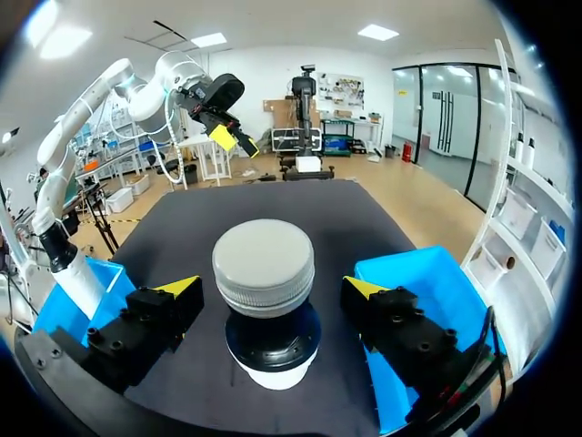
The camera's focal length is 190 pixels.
The point at (145, 111) has a depth from the camera of 31 cm.
Relative to the camera, the point at (256, 64) sits at a depth of 310 cm.
The distance from the camera to the point at (411, 211) is 186 cm.
The point at (380, 174) has a depth from the camera of 280 cm.
